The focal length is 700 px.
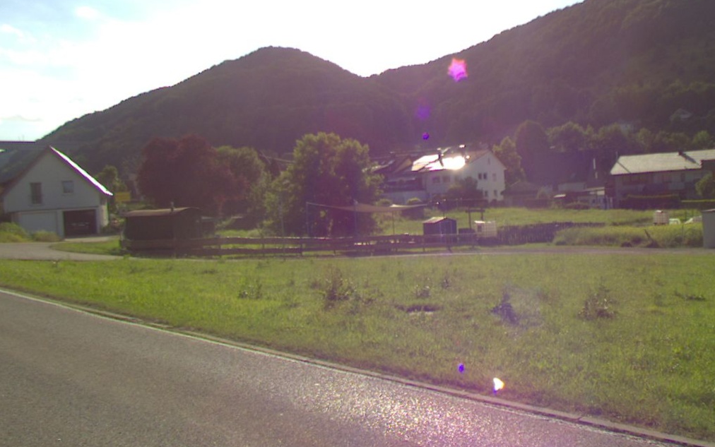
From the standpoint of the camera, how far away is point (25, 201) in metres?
71.0

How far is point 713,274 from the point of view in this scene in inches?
791

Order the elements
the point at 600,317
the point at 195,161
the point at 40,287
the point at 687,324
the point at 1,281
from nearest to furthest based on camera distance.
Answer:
the point at 687,324
the point at 600,317
the point at 40,287
the point at 1,281
the point at 195,161

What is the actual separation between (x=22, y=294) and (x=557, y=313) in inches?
365

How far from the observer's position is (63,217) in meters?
67.9

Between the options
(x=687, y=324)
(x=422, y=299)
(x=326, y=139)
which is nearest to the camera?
(x=687, y=324)

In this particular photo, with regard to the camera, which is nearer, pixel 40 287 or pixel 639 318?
pixel 639 318

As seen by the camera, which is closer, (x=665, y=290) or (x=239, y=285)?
(x=665, y=290)

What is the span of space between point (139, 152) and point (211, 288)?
213 feet

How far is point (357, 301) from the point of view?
40.2 feet

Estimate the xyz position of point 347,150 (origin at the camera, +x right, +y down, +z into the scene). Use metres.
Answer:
(-0.72, -5.97, 59.39)

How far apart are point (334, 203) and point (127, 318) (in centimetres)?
4833

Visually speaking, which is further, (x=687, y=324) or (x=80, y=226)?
(x=80, y=226)

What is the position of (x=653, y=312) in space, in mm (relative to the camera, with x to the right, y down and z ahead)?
(5142, 1500, 11808)

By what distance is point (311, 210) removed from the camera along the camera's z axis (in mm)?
57077

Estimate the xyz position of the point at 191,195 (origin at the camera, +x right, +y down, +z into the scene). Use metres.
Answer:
(-16.56, -2.78, 73.43)

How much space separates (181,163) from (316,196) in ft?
73.0

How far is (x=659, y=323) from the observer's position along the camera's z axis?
1011 cm

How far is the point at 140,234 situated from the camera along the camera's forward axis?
112 feet

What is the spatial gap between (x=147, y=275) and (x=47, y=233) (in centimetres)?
4527

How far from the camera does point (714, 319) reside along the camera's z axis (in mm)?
10810

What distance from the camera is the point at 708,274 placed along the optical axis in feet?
67.1

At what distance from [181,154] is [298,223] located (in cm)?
2284
